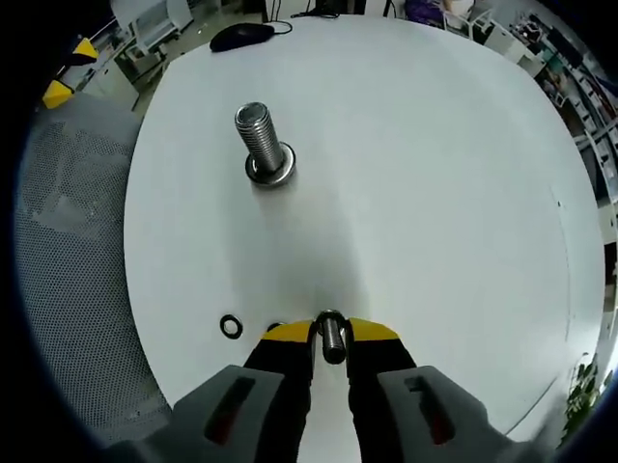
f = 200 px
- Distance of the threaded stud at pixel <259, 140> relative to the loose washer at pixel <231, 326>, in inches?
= 5.0
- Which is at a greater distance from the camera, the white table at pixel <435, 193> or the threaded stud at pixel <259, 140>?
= white table
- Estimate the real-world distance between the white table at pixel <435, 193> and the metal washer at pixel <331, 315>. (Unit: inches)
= 4.9
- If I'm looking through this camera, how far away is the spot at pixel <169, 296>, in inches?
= 5.2
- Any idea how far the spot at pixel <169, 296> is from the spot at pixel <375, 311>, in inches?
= 6.6
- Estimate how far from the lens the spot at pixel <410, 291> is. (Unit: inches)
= 5.2
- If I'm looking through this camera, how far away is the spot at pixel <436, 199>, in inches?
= 5.8
